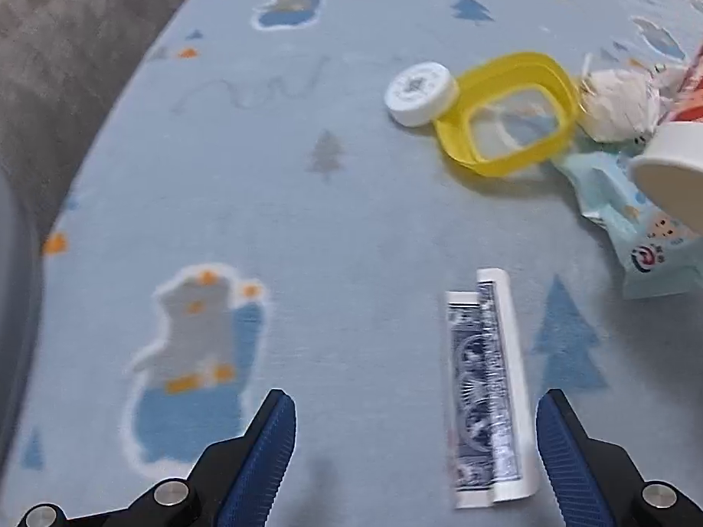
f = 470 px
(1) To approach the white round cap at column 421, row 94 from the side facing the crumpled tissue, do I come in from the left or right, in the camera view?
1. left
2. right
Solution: 2
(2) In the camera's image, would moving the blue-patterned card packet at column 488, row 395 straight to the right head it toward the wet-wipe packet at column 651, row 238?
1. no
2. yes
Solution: 2
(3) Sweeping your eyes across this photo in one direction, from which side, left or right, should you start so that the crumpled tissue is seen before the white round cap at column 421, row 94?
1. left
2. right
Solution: 2
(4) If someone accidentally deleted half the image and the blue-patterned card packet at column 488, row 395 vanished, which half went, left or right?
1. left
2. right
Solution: 2
